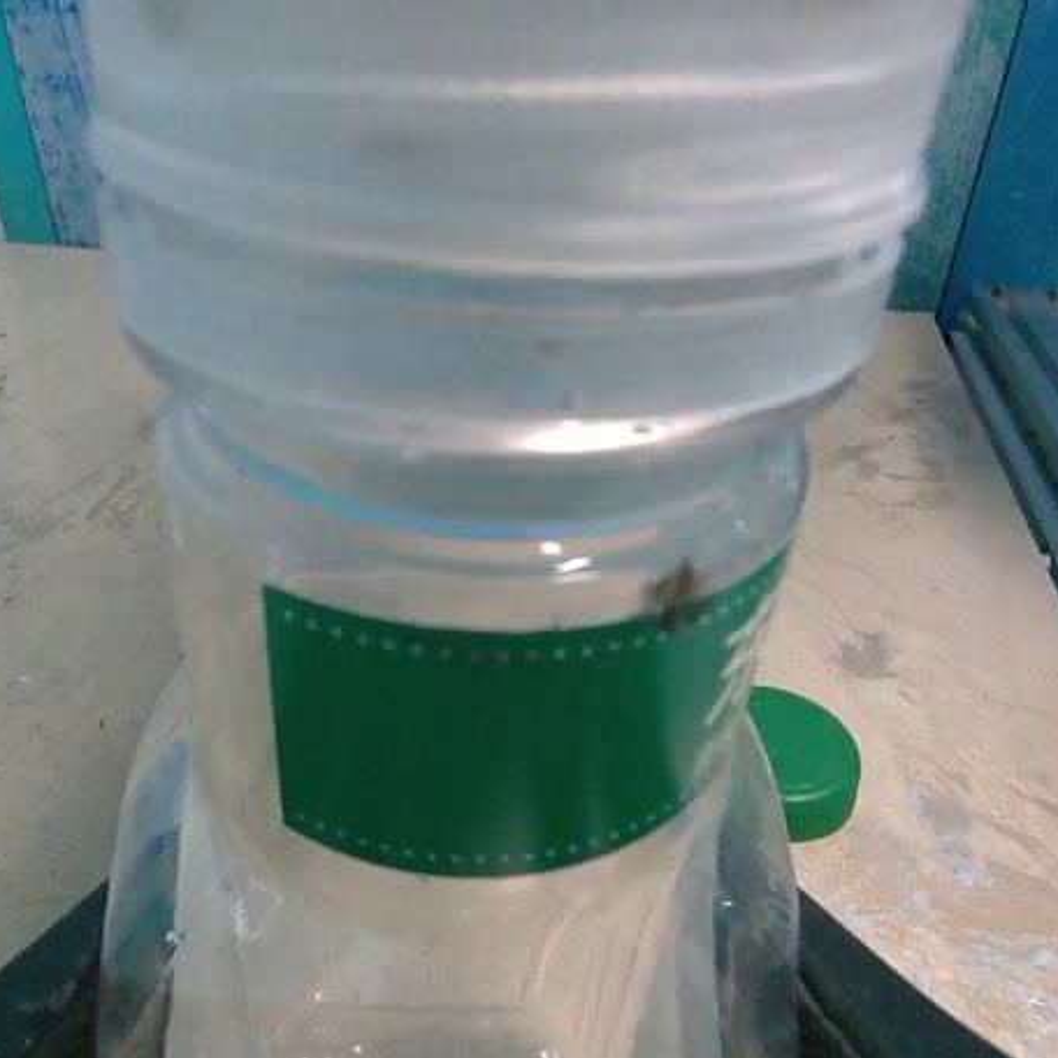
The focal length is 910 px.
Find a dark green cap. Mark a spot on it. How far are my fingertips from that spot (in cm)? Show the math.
Where the fingertips would meet: at (444, 872), depth: about 9.5 cm
Dark green cap: at (808, 743), depth: about 20.5 cm
Forward = object depth - fingertip depth = 20.5 - 9.5 = 11.0 cm
Right of the fingertips: about 8.3 cm
Down from the fingertips: about 0.9 cm
Total distance = sqrt(forward^2 + right^2 + down^2) = sqrt(11.0^2 + 8.3^2 + 0.9^2) = 13.8 cm
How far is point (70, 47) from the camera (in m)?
0.639
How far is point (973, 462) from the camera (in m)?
0.345
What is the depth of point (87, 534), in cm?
30.9
